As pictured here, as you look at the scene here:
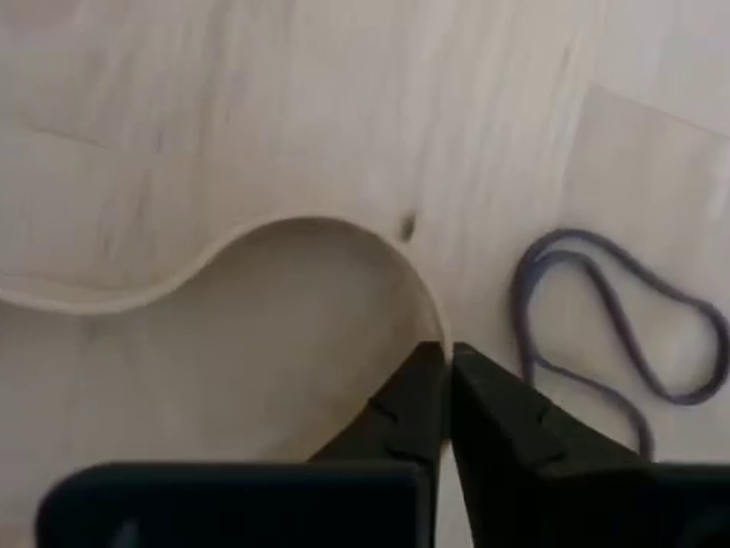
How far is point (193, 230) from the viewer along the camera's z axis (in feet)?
0.330

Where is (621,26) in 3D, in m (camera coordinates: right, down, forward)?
(0.060, -0.058, 0.112)

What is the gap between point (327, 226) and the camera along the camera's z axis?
10.6 centimetres

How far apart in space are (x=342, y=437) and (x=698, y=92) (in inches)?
4.81

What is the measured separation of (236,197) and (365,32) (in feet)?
0.141

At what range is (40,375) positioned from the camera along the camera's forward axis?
9.8cm

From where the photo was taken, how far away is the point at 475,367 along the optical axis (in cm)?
8.9

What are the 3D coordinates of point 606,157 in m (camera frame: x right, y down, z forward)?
(0.058, -0.028, 0.116)

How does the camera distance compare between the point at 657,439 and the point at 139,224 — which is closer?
the point at 139,224

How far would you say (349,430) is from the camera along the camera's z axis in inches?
2.62

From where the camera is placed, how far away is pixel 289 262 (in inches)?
4.13

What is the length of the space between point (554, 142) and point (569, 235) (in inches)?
0.88

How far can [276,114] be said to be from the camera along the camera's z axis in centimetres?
10.1

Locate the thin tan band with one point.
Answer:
(196,268)

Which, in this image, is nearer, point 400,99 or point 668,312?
point 400,99

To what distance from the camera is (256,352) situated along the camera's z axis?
10.6 centimetres

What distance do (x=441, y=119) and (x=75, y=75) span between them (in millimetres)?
71
